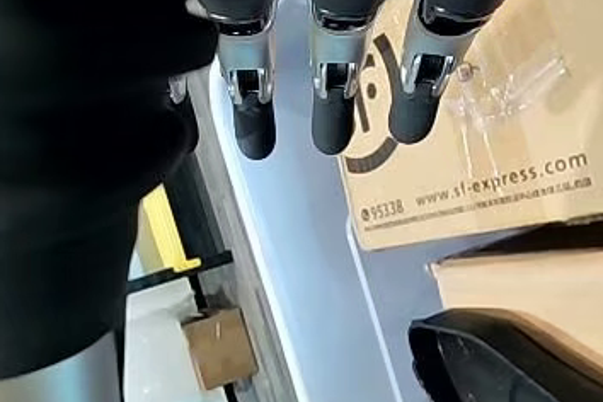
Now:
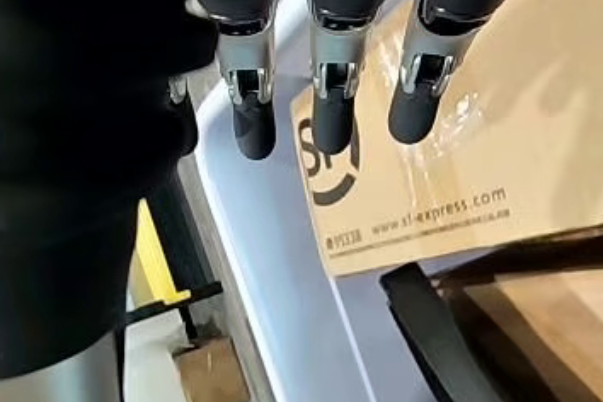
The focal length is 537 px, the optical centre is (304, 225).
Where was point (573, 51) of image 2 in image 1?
out of view
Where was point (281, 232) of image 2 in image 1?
[309, 201]
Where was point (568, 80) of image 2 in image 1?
out of view
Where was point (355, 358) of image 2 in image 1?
[383, 338]
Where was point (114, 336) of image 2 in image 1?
on the gripper
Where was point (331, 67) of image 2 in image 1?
on the gripper
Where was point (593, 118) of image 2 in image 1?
out of view
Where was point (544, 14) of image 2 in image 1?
out of view
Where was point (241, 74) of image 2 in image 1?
on the gripper
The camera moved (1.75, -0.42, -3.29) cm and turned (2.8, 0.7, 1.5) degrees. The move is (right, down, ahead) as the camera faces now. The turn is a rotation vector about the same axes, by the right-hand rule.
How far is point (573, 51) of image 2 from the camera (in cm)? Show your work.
In image 1: out of view, so can't triangulate
Depth ≈ 22.4 cm
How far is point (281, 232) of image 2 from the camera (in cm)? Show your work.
In image 1: (309, 201)
Lens distortion: small
Corrected for the turn = (309, 201) rotated by (-2.8, -0.7, -1.5) degrees = (302, 227)
Parallax in x = 302 − 281 = 21 px
Pixels from centre = 302 − 304 = -2 px
Depth = (focal length × move right − pixels from centre × move ahead) ÷ parallax = (537 × 1.75 − (-2) × (-3.29)) ÷ 21 = (939.75 − 6.58) ÷ 21 = 933.17 ÷ 21 = 44.4 cm
